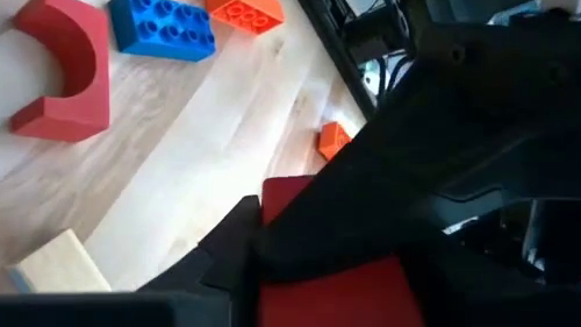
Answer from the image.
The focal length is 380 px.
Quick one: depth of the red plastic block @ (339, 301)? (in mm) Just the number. 72
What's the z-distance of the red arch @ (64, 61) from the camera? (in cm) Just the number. 18.3
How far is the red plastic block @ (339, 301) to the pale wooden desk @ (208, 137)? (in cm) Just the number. 21.2
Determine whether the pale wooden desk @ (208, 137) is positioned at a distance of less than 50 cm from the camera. Yep
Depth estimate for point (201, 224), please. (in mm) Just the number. 245
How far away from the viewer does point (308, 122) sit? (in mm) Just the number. 399
